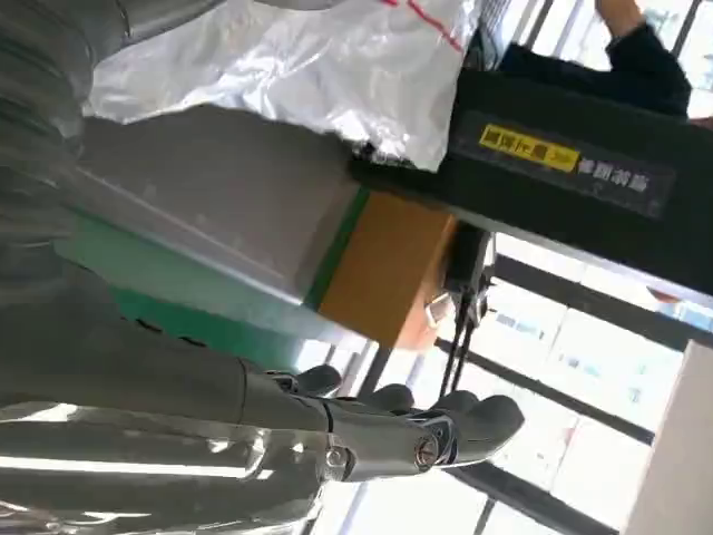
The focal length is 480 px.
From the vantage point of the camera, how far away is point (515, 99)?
1.468ft

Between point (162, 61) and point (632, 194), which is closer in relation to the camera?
point (162, 61)

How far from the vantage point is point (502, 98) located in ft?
1.48

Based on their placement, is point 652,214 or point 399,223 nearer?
point 652,214

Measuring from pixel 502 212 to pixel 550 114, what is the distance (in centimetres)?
10.2

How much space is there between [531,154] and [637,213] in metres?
0.10

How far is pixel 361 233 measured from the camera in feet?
1.96

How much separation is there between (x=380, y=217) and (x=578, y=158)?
0.804ft

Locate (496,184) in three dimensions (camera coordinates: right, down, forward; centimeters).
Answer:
(13.0, -7.7, 43.8)

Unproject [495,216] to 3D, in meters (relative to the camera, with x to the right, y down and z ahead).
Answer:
(0.127, -0.047, 0.433)

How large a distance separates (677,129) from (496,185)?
0.524 ft

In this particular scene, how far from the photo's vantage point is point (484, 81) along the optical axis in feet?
1.52

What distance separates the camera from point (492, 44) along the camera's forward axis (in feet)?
2.37

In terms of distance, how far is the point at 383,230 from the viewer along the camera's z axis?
586 mm

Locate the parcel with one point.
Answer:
[303, 66]

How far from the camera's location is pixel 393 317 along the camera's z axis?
0.57m

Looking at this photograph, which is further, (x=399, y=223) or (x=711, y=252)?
(x=399, y=223)

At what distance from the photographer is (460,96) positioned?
0.47 m
